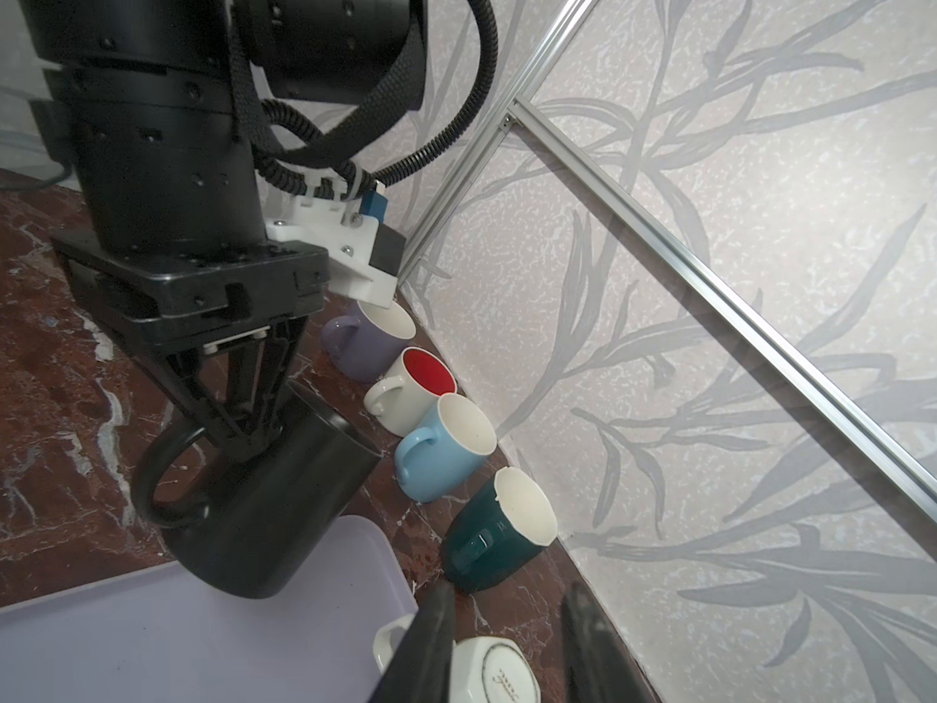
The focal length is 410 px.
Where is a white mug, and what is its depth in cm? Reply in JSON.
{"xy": [399, 399], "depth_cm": 49.6}
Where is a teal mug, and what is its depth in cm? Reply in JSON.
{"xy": [504, 528], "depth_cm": 37.5}
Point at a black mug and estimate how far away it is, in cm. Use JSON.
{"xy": [246, 525], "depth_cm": 21.7}
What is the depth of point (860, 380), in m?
0.479
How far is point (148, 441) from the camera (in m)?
0.325
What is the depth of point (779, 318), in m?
0.525
